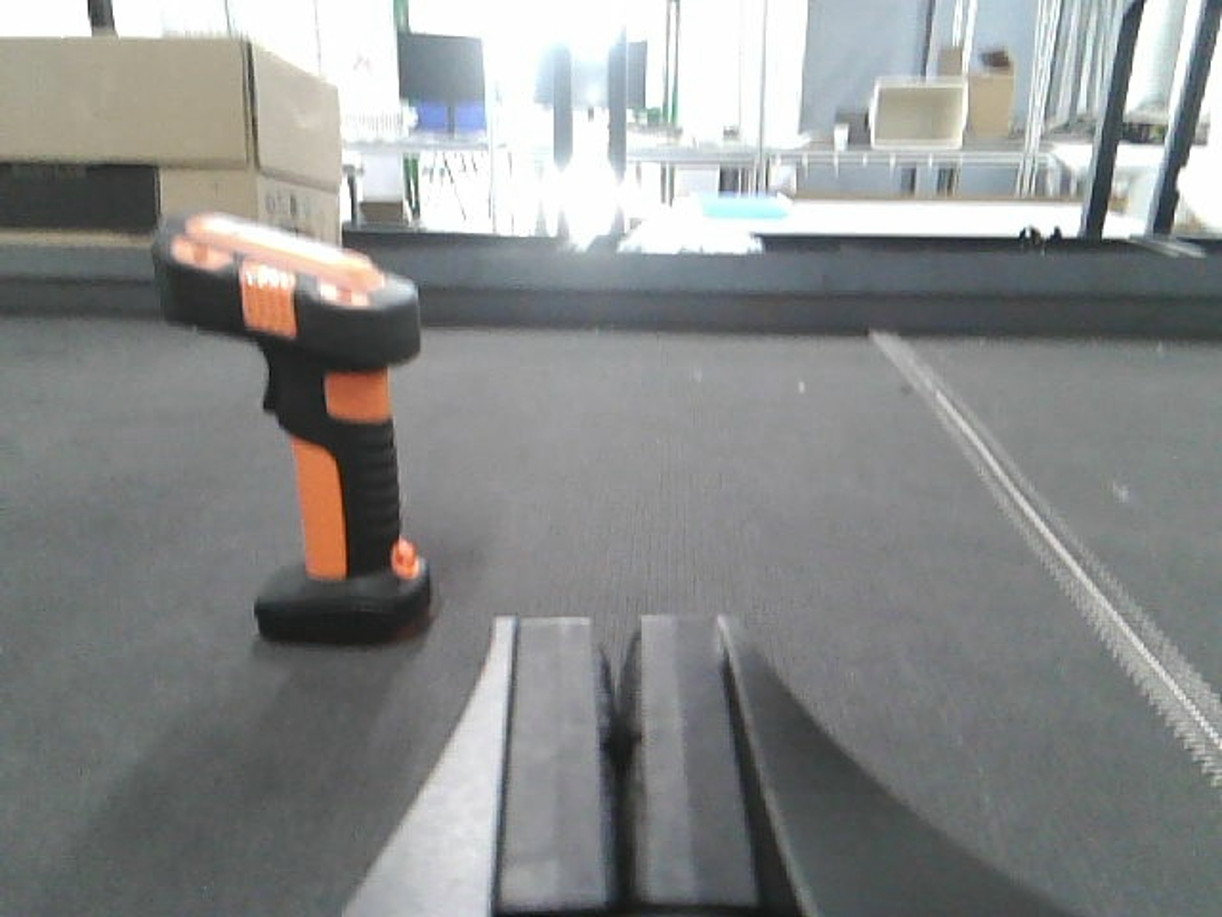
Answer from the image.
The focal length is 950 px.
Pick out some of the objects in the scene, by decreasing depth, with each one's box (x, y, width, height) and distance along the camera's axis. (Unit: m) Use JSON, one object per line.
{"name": "brown cardboard box", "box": [0, 166, 340, 79], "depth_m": 1.055}
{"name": "brown cardboard box", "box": [0, 36, 342, 151], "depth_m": 1.008}
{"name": "orange black handheld scanner", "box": [153, 214, 277, 428], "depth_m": 0.377}

